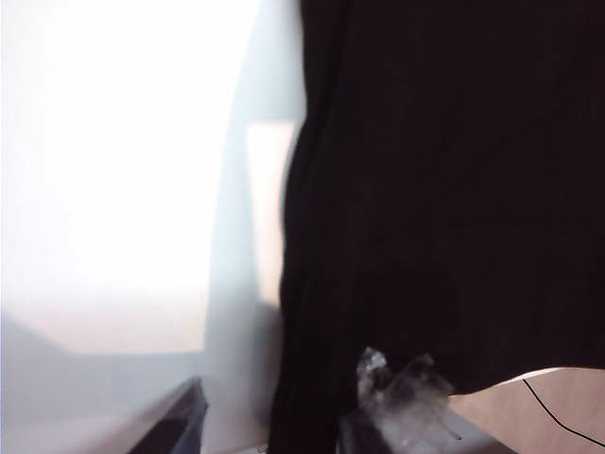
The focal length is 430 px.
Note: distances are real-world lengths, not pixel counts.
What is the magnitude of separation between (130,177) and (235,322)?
43 mm

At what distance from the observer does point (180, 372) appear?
0.344ft

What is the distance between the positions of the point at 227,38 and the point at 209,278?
5.3cm

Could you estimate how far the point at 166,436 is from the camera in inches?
3.10

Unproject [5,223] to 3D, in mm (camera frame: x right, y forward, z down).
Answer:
(-57, 80, -1)

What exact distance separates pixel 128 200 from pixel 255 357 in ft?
0.171

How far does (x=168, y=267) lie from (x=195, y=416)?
0.032m

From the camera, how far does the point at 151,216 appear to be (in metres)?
0.092

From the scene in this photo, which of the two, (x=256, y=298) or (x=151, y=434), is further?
(x=256, y=298)

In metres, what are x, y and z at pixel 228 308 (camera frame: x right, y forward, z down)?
(-0.020, 0.106, 0.020)

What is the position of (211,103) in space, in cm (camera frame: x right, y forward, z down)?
(-2.1, 9.1, -2.6)

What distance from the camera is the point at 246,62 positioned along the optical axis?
9.1cm

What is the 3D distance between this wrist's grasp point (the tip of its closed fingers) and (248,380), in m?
0.021

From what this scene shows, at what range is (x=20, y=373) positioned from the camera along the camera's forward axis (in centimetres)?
8.9

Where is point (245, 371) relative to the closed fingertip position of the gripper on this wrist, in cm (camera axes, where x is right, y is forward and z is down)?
(-0.8, 1.8, 0.0)

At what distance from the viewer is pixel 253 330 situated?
0.364ft

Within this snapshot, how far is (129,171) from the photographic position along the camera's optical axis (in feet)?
0.287

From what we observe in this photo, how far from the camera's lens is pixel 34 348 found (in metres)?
0.089

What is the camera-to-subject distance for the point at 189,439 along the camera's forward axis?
87 mm

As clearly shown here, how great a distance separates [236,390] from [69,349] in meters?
0.042

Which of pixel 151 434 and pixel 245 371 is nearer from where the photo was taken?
pixel 151 434
